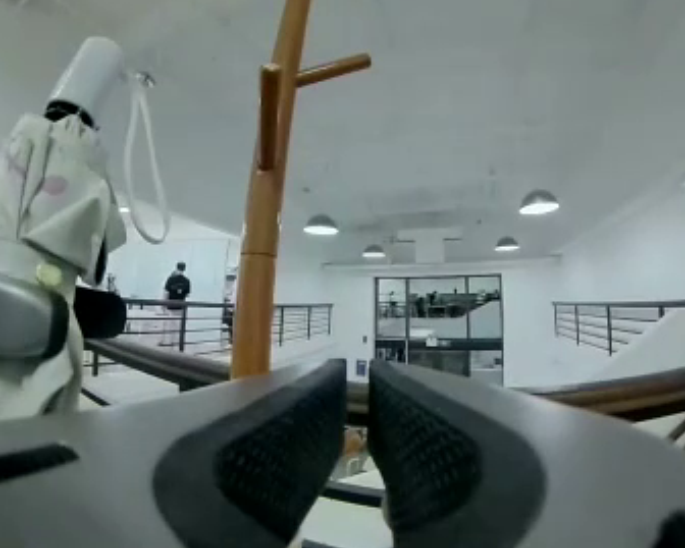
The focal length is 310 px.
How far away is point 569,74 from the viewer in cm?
238.1

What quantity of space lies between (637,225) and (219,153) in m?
6.828

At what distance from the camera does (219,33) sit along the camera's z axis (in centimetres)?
234.2

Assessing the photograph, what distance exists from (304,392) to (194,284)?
684.5cm

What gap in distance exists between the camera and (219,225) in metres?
5.868

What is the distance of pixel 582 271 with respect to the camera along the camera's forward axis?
564.5 centimetres

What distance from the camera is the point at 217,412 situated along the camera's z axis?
2.88 inches

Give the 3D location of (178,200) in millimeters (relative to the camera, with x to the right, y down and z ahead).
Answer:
(-2928, -1212, 4991)

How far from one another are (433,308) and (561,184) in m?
4.242

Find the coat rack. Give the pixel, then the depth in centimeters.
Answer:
(270, 161), 25.6 centimeters

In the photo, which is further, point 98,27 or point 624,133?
point 624,133

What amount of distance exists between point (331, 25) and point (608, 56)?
291.7cm

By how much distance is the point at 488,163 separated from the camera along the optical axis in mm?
4281

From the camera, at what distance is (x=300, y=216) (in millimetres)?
6422

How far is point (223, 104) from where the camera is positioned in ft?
11.182

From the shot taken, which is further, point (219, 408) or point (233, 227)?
point (233, 227)

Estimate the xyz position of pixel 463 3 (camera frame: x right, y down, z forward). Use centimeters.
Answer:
(104.9, -227.0, 187.0)

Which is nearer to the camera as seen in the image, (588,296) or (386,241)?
(588,296)
